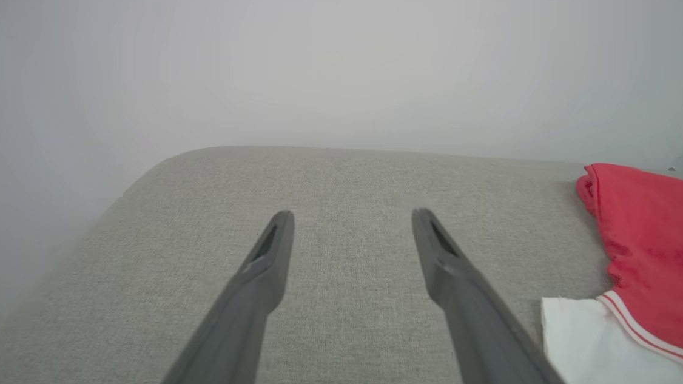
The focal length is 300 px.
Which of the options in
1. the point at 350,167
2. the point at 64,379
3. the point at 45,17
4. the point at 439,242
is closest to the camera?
the point at 439,242

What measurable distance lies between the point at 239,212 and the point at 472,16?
0.464 metres

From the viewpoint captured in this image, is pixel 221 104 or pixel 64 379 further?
pixel 221 104

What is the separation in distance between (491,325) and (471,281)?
0.036 ft

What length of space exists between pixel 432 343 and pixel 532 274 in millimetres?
111

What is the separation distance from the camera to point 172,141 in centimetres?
63.2

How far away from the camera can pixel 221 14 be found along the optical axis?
47.4 cm

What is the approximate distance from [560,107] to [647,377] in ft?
1.682

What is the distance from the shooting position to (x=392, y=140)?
0.596 metres

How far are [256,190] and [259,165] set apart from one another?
0.063 meters

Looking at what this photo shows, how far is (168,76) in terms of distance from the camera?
54.5cm

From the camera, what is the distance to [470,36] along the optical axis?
1.560ft

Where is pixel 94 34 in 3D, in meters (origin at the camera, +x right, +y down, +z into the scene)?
(-0.431, -0.274, 0.504)

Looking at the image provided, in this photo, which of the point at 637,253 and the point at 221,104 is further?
the point at 221,104

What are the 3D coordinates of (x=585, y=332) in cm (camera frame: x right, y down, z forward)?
(17.3, 10.0, 20.4)

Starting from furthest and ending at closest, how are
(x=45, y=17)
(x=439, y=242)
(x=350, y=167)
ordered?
(x=45, y=17) → (x=350, y=167) → (x=439, y=242)

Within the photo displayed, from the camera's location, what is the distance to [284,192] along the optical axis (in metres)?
0.352

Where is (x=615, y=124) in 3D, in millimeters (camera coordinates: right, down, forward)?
(561, -137, 563)

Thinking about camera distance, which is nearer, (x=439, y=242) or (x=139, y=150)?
(x=439, y=242)

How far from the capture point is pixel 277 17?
472mm

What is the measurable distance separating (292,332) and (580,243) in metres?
0.272

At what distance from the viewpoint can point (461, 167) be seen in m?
0.395

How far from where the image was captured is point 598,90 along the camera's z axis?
522mm
